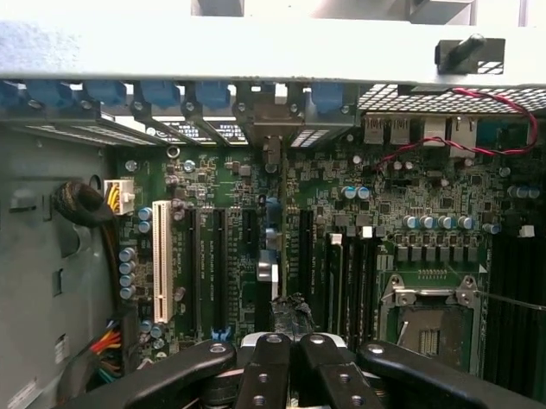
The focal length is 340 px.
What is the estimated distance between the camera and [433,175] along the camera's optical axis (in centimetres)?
24.4

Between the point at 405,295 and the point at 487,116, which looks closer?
the point at 487,116

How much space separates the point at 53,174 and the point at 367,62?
17.2cm

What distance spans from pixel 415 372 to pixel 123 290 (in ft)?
0.688

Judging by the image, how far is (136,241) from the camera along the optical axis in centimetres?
24.5

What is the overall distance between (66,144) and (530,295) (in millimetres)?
334

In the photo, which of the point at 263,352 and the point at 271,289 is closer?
the point at 263,352

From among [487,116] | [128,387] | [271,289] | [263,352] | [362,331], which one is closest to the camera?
[128,387]

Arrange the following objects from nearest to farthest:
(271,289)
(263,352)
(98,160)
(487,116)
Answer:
(263,352), (271,289), (487,116), (98,160)

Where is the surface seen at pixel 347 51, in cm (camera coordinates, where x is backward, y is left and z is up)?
(-9.3, -2.1, 4.2)

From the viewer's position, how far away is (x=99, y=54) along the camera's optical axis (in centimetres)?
9.2

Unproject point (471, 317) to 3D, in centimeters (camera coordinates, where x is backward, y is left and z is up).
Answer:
(-25.3, -14.9, -8.6)

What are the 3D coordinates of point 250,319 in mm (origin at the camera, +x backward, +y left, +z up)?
(-251, 16, -86)

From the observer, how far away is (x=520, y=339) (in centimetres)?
25.4

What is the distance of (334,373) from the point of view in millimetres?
86

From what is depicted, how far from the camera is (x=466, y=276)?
25.1cm

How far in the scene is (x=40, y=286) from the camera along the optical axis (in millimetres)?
173

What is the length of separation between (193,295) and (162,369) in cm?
15.8

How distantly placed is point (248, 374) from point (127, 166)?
19.7cm

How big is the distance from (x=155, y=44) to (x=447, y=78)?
3.21 inches

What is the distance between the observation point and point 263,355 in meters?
0.097

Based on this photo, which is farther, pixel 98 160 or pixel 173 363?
pixel 98 160

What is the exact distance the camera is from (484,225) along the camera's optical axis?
24.9 cm
